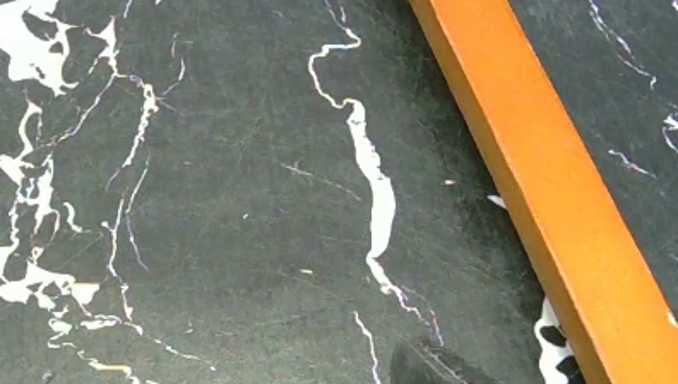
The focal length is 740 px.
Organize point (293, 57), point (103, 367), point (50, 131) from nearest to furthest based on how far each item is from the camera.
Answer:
point (103, 367), point (50, 131), point (293, 57)

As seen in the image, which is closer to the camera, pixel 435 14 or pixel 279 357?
pixel 279 357

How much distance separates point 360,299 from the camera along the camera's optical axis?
18.8cm

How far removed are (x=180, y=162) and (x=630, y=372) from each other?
0.12 m

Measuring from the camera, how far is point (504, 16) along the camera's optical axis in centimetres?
22.2

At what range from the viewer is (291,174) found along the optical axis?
0.666 ft

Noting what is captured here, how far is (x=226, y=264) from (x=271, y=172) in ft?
0.10

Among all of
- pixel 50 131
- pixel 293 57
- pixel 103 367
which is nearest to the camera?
pixel 103 367

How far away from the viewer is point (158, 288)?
18.2 centimetres

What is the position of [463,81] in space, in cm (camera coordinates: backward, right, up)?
(-21.2, 3.2, 2.9)

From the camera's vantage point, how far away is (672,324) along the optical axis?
0.18 metres

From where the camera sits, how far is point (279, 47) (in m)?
0.22

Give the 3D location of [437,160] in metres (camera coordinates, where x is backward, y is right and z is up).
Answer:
(-0.210, 0.026, 0.008)

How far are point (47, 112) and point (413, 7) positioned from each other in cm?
11.2

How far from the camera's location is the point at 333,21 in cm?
23.0

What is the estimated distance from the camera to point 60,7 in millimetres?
222

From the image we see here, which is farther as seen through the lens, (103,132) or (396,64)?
(396,64)

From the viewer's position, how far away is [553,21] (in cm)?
23.9

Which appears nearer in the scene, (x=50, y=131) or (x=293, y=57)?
(x=50, y=131)

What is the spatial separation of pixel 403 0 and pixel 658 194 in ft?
0.30

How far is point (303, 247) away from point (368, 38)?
0.07m

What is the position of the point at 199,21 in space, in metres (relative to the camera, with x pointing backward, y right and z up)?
(-0.225, -0.043, 0.051)

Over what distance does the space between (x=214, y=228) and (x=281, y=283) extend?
23mm
